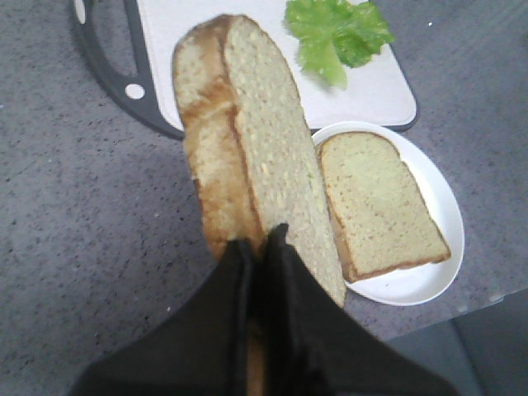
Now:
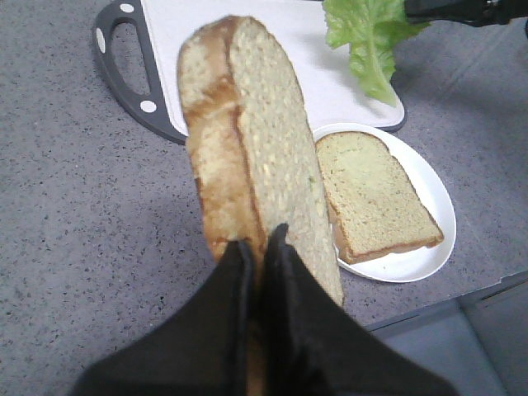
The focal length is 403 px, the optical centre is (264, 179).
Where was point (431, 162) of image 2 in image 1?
[440, 167]
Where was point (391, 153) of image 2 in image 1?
[401, 159]
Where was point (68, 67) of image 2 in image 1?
[43, 37]
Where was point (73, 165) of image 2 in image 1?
[45, 159]
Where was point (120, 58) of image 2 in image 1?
[103, 29]
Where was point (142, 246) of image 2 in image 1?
[125, 258]
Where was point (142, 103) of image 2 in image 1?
[128, 87]
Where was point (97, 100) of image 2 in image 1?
[75, 80]
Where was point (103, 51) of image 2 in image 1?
[83, 21]
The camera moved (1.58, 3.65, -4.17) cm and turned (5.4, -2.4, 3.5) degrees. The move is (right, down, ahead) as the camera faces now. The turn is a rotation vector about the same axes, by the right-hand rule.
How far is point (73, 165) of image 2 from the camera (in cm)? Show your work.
In image 1: (45, 159)
Lens distortion: small
With the camera's turn undone = (45, 159) rotated by (-5.4, 2.4, -3.5) degrees = (66, 210)
Shift in y = 210 - 165 = 45 px
Pixels from centre = 210 - 179 = 31 px
Depth = (focal length * move down - pixels from centre * move ahead) / shift = (403 * 3.65 - 31 * (-4.17)) / 45 = (1470.95 - (-129.27)) / 45 = 1600.22 / 45 = 35.6 cm
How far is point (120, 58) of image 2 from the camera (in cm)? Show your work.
In image 1: (103, 29)
Lens distortion: small
With the camera's turn undone = (103, 29) rotated by (-5.4, 2.4, -3.5) degrees = (119, 82)
Shift in y = 82 - 58 = 24 px
Pixels from centre = 82 - 179 = -97 px
Depth = (focal length * move down - pixels from centre * move ahead) / shift = (403 * 3.65 - (-97) * (-4.17)) / 24 = (1470.95 - 404.49) / 24 = 1066.46 / 24 = 44.4 cm
